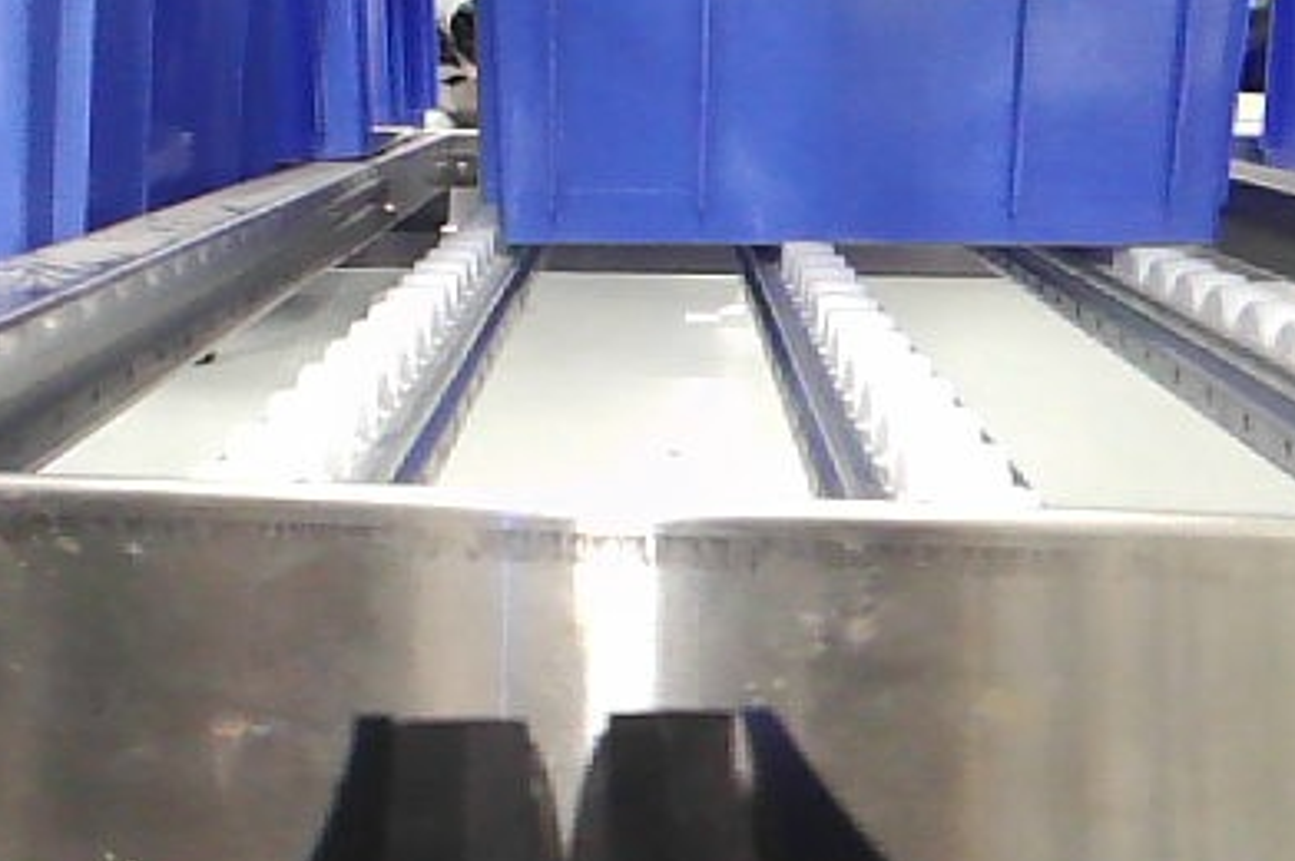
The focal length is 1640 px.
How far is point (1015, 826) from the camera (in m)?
0.235
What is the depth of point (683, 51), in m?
0.710
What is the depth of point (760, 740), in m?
0.107
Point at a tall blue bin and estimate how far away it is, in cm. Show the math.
Position in the image: (756, 38)
Opposite edges: (481, 38), (1243, 38)
Size in pixels = 1243 − 481 = 762 px
Actual size ≈ 32.0 cm
Distance = focal length × actual size ÷ size in pixels = 1640 × 32.0 ÷ 762 = 68.9 cm
